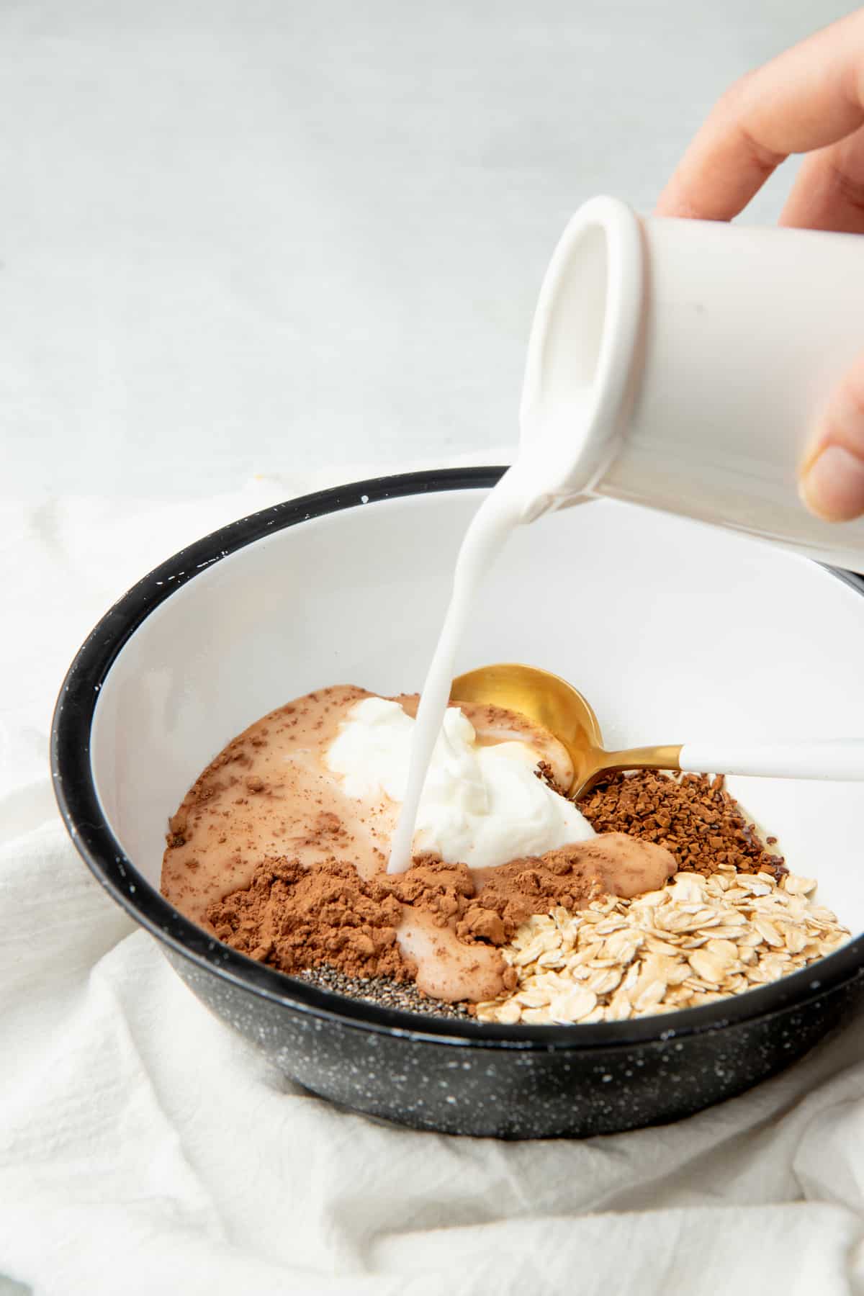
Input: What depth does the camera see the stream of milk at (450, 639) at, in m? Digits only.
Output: 0.407
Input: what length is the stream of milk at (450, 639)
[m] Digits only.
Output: 0.086
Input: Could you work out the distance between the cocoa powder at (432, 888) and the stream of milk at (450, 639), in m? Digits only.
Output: 0.051
